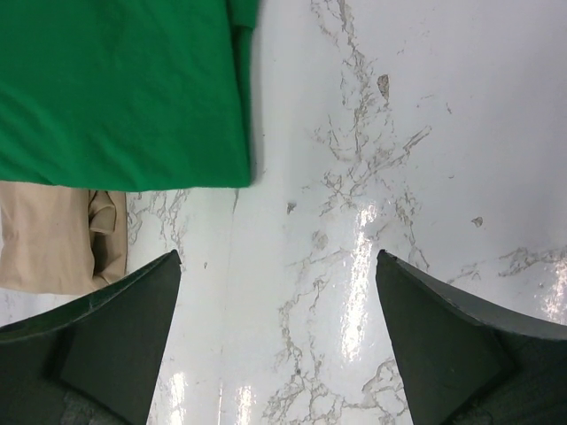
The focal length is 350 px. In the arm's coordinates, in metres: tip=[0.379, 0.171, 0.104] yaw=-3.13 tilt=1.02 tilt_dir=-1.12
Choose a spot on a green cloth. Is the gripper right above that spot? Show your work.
Green cloth: at (125, 93)
Going straight down, the gripper lands at: (357, 246)
Offset right in the picture ≈ -0.147 m
Offset up in the picture ≈ 0.109 m
Picture right, in the arm's axes = (cos(yaw), sin(yaw)) = (cos(-3.13), sin(-3.13)) = (-1.000, -0.012)
Picture up, in the arm's axes = (-sin(yaw), cos(yaw)) = (0.012, -1.000)
Move = offset right * picture right + offset up * picture up = -0.147 * (-1.000, -0.012) + 0.109 * (0.012, -1.000) = (0.148, -0.107) m
New position = tip + move = (0.379, 0.171) + (0.148, -0.107) = (0.527, 0.064) m
Distance to move = sqrt(0.148^2 + (-0.107)^2) = 0.183 m
Lined up (within 0.02 m)? 0.183 >= 0.02, so no
